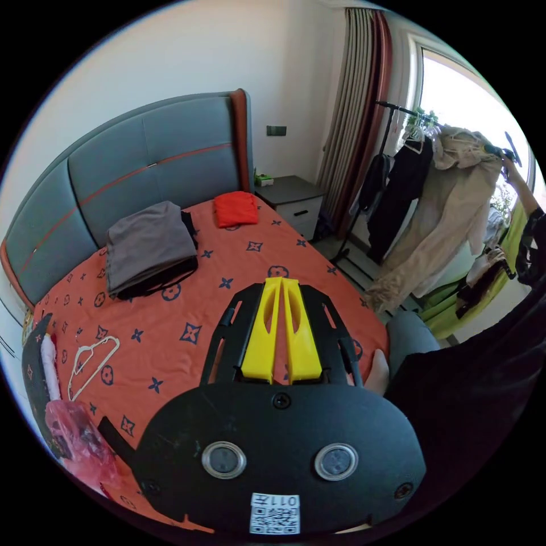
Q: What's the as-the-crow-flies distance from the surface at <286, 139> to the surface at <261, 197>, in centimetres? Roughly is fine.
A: 71 centimetres
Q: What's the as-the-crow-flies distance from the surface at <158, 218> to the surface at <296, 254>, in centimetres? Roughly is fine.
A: 65 centimetres
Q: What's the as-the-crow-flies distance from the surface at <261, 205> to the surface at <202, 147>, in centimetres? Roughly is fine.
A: 55 centimetres
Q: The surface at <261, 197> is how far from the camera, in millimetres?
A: 1141 millimetres
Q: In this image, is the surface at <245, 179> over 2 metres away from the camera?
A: no
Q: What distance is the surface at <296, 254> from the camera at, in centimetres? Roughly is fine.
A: 72 centimetres
